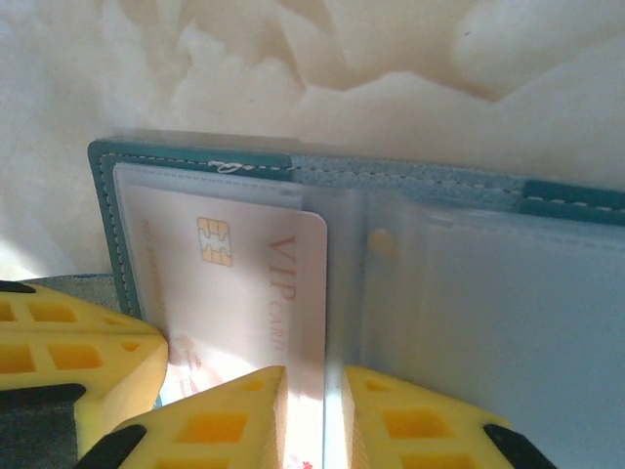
**camera to the spot at pixel (535, 362) distance pls
Use a full sentence.**
Measured from the camera, the spot at pixel (535, 362) is 6.6 centimeters away.

**Need depth of the spot at pixel (256, 171) from the camera. Use a full sentence.**
The distance between the lens and the spot at pixel (256, 171) is 8.1 centimeters.

**What depth does the camera see the spot at pixel (454, 191) at? Use a full sentence.**
From the lens, the spot at pixel (454, 191) is about 6.7 centimeters away.

